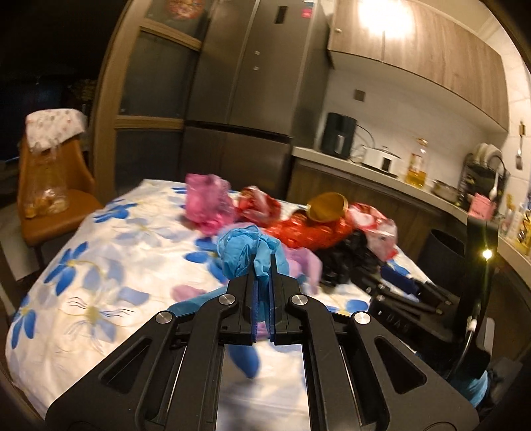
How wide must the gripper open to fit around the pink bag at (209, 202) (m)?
0.088 m
